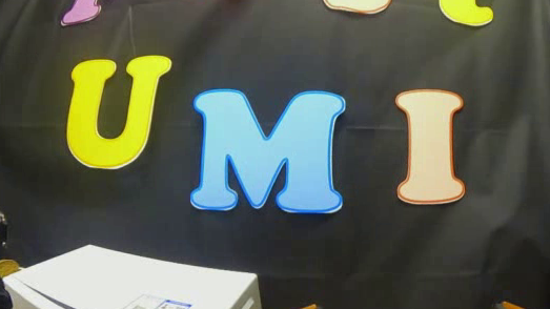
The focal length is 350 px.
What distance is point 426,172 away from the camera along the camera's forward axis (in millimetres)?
698

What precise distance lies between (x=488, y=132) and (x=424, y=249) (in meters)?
0.360

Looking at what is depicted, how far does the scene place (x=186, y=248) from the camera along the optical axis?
2.491 feet

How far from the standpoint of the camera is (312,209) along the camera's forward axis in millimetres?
726

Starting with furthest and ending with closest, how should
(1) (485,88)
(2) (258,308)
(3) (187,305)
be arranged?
(1) (485,88), (2) (258,308), (3) (187,305)

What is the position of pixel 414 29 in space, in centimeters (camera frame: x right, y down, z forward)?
(32.0, -36.1, 73.5)

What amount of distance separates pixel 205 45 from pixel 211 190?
385 mm

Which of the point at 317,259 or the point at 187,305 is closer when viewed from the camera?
the point at 187,305

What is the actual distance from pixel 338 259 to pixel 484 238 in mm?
355

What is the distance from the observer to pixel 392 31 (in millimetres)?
741

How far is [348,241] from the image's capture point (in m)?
0.708

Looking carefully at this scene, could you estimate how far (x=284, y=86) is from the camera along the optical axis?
75.4 cm

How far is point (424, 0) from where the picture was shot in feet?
2.429

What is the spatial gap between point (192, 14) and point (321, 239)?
70.1 centimetres

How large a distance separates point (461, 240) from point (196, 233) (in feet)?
2.039

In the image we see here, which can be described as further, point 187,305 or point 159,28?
point 159,28

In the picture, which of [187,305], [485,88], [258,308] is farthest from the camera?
[485,88]

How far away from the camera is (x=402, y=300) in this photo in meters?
0.673

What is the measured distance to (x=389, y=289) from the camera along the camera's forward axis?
68.1 centimetres

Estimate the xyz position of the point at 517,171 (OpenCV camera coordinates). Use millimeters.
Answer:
(565, 43, 640)

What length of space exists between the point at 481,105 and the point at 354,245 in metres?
0.491

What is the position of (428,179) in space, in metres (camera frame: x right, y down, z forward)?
(0.342, 0.063, 0.695)

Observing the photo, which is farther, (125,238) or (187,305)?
(125,238)
